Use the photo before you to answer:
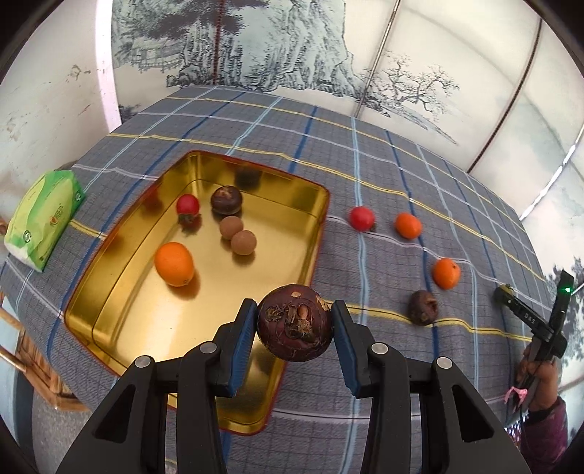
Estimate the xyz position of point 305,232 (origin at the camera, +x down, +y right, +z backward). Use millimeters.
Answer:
(-16, 15, -257)

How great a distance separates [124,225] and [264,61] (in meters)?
0.658

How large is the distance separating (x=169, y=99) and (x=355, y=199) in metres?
0.546

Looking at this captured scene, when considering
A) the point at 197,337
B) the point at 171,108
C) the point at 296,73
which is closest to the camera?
the point at 197,337

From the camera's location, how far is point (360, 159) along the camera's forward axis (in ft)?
1.275

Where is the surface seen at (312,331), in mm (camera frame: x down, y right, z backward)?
(39, 9, -98)

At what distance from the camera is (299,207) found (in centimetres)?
26.7

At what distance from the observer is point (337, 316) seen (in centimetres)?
10.0

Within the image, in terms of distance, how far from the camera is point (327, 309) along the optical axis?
0.110 metres

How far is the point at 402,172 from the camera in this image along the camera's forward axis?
40.4 centimetres

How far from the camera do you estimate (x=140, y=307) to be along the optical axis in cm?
16.9

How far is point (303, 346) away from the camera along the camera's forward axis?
97mm

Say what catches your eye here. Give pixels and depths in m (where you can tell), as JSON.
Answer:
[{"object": "tissue pack", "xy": [42, 219]}, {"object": "dark brown fruit", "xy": [295, 323], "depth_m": 0.098}, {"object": "tin tray", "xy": [321, 204]}]

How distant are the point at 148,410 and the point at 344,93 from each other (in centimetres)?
79.1

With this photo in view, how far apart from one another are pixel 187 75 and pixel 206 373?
86.4 cm

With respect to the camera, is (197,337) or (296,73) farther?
(296,73)

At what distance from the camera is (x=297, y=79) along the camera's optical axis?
56.1 centimetres

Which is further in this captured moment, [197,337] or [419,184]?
[419,184]
